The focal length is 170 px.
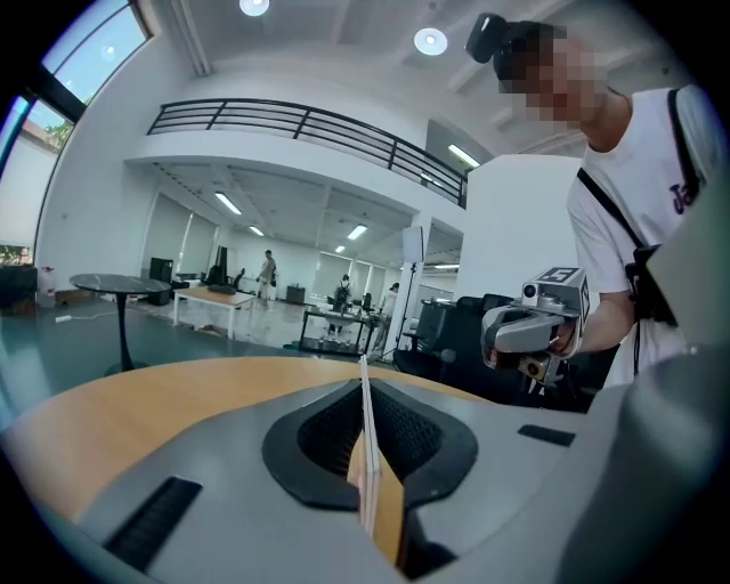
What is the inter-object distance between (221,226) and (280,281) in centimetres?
263.4

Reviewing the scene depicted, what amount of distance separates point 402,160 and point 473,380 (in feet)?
9.645

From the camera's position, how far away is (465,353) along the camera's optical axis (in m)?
1.175

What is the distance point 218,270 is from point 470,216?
7031 mm

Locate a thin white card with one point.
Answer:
(365, 438)

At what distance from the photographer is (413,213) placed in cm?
229.0

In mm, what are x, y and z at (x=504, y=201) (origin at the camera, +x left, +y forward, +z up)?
(-1925, 1751, 1350)

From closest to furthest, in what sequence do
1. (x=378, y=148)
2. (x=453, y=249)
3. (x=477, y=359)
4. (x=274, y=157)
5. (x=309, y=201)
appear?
(x=477, y=359) → (x=274, y=157) → (x=378, y=148) → (x=309, y=201) → (x=453, y=249)

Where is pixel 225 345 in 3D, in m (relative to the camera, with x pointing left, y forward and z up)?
(1.613, 1.681, -0.521)

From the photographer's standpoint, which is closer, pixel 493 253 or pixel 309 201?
pixel 493 253

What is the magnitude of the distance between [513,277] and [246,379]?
2.457m

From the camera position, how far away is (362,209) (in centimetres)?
298.2

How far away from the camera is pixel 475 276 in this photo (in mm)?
2161

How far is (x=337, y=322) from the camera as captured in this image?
2.114 m

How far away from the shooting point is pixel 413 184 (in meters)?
2.070

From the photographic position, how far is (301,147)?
5.316ft

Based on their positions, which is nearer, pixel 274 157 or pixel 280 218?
pixel 274 157

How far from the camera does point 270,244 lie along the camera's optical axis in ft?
16.052
